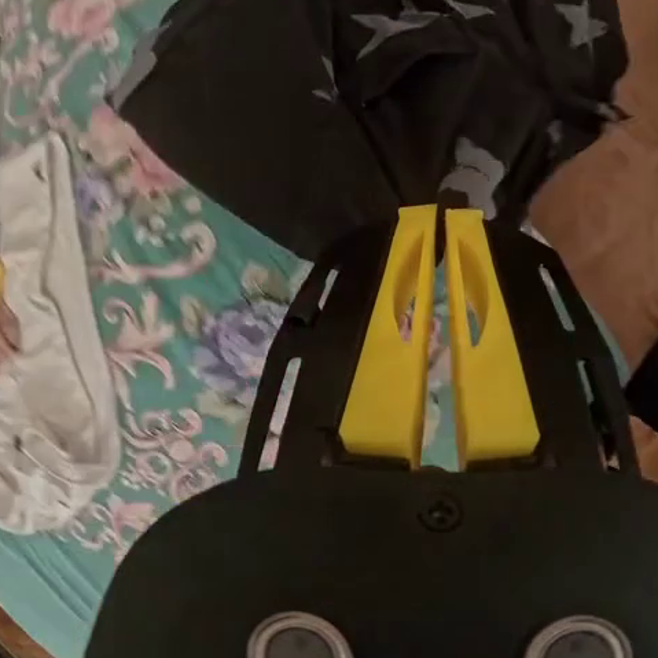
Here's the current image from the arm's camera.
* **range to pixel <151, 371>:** 18 inches
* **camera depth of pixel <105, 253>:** 17 inches
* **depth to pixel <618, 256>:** 16 inches
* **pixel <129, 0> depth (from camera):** 16 inches
